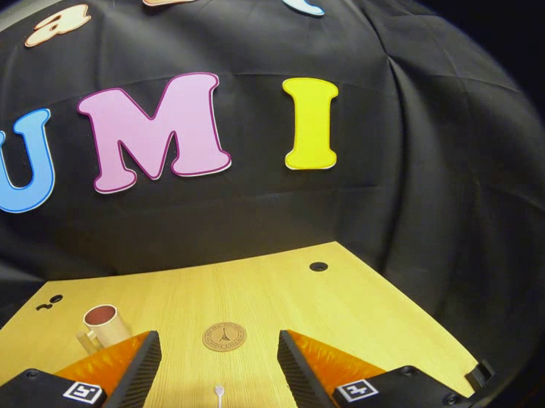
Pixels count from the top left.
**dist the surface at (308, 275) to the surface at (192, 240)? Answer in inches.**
That's roughly 13.8 in.

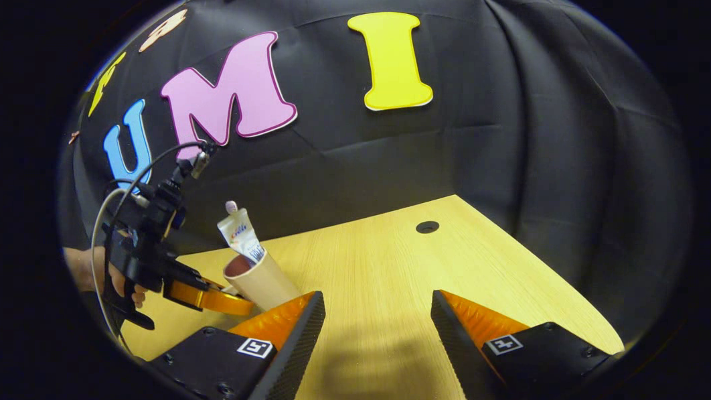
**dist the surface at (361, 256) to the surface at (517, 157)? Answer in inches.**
That's roughly 20.2 in.

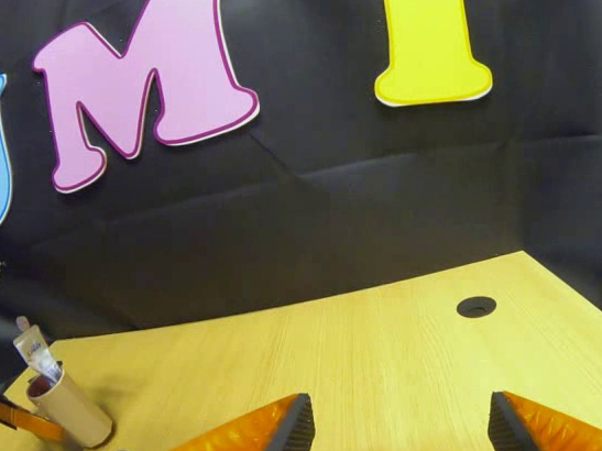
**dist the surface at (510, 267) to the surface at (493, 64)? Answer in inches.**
That's roughly 13.9 in.

